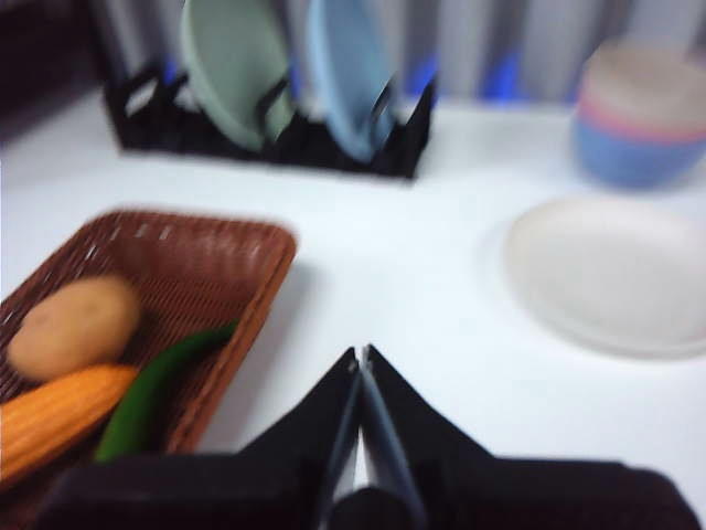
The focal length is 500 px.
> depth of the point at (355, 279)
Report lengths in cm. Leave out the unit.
47.2
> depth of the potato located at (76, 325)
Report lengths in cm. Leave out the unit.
34.4
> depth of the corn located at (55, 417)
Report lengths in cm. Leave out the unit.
30.7
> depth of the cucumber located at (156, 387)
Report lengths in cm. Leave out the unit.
33.0
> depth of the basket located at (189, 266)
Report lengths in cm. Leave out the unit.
45.8
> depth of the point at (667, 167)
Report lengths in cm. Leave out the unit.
51.4
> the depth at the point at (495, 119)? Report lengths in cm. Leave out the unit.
72.2
